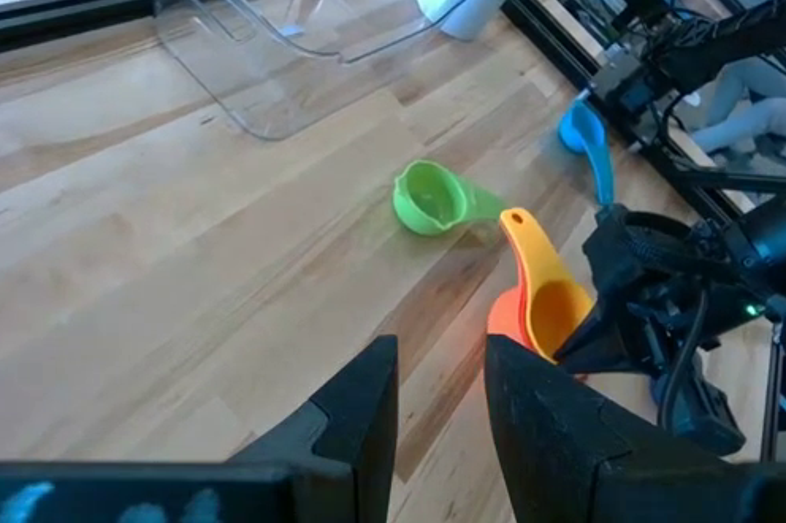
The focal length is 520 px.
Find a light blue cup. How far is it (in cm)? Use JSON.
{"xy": [582, 130], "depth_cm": 64.5}
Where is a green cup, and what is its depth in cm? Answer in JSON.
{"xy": [438, 200], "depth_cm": 47.3}
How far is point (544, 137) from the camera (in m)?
0.646
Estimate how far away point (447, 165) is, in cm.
52.7
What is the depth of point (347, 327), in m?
0.383
